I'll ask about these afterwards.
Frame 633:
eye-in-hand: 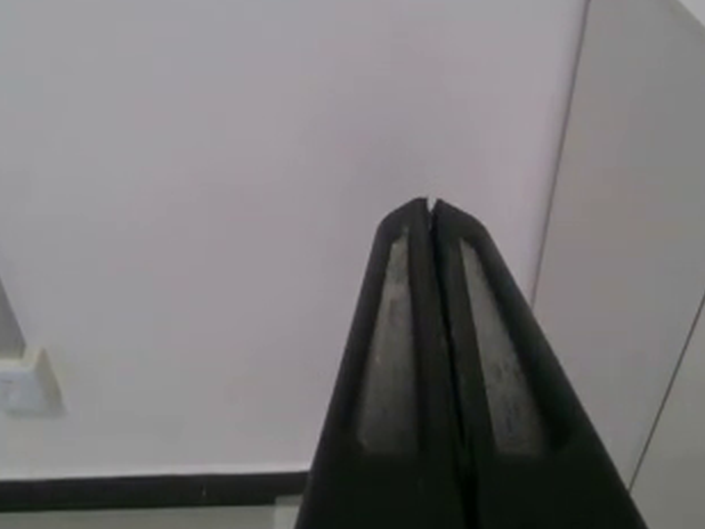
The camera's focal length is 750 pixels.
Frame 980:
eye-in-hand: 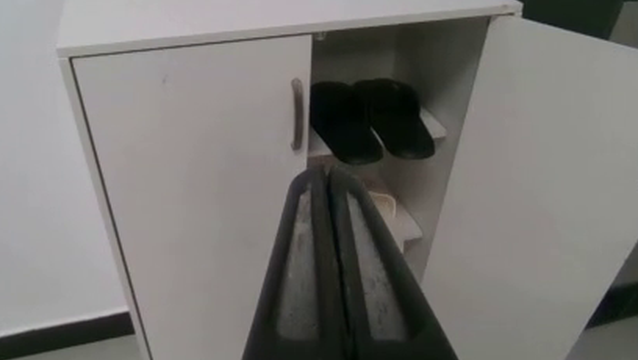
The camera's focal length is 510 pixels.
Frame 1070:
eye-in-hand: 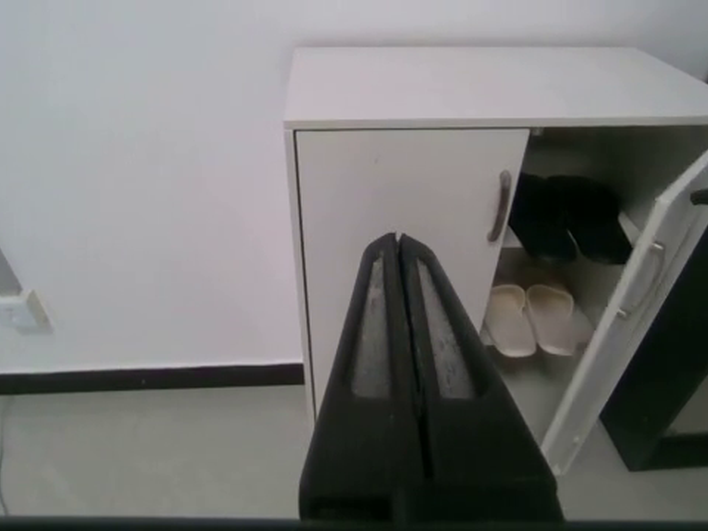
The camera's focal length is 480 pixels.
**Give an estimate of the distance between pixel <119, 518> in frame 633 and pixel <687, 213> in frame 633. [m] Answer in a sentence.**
My estimate is 0.812 m.

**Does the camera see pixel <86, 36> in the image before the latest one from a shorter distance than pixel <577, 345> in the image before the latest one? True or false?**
true

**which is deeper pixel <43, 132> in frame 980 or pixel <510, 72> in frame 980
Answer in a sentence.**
The farther one is pixel <43, 132> in frame 980.

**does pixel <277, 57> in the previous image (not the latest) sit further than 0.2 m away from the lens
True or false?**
true

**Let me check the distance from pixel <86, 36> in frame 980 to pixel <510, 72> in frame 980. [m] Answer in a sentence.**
I'd say 0.448 m.

